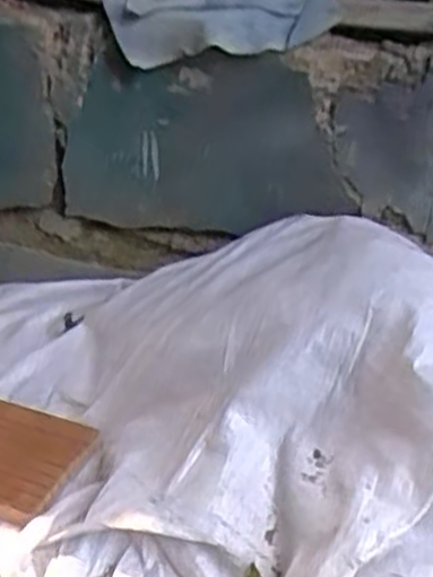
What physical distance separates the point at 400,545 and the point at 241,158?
1.289 ft

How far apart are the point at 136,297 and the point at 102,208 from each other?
0.10 meters

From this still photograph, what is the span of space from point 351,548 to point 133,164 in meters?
0.45

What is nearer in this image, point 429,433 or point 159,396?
point 429,433

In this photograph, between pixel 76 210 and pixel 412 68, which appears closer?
pixel 412 68

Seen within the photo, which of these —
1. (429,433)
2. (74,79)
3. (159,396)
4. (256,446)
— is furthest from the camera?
(74,79)

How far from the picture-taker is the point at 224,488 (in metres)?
0.64

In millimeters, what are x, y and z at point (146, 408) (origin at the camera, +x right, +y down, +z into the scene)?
(-63, 108, 748)

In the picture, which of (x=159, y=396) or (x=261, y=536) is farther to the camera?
(x=159, y=396)

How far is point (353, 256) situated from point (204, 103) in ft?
0.71

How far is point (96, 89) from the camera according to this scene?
2.692 ft

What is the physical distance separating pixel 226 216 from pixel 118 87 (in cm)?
16.5

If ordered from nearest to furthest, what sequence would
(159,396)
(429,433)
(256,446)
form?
(429,433)
(256,446)
(159,396)

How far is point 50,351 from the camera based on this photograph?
0.85 m

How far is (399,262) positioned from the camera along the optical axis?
703mm

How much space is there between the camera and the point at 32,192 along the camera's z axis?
2.955 feet

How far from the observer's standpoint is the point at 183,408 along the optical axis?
717 mm

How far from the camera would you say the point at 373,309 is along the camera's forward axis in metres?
0.67

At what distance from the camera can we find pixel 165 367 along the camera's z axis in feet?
2.47

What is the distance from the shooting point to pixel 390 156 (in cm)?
80.8

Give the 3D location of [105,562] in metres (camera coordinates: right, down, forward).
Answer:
(-0.089, 0.220, 0.656)

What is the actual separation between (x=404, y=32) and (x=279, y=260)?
233 mm

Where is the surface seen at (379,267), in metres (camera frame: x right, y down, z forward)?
(0.132, -0.017, 0.696)
